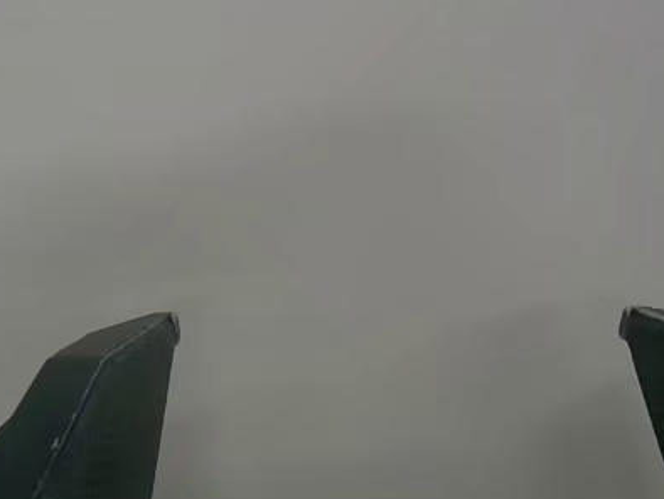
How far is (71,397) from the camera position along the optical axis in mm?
66

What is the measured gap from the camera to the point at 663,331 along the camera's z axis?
0.086 m

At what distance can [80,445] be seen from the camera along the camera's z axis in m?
0.064

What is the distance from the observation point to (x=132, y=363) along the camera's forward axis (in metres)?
0.080

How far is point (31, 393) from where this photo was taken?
0.067 m

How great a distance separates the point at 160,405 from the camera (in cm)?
8.9

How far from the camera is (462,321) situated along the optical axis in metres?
0.109

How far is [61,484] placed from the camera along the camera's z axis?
60 millimetres
